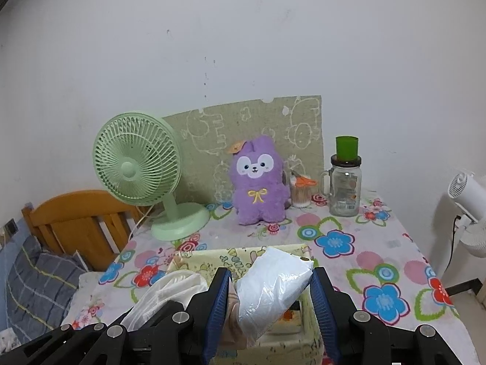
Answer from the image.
gripper aperture needed for the white plastic-wrapped pack?
A: 30 mm
B: 19 mm
C: 47 mm
D: 12 mm
A
How far is the yellow fabric box from me, looking through this camera?
A: 184 mm
B: 353 mm
C: 95 mm
D: 50 mm
A
Kindly provide the distance between the white plastic-wrapped pack at (272, 292) and the yellow fabric box at (272, 354).
A: 116 mm
B: 185 mm
A
